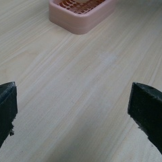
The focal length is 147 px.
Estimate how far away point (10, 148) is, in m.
0.150
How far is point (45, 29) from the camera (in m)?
0.262
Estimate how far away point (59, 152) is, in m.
0.148
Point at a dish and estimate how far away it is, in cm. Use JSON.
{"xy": [82, 15], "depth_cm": 22.9}
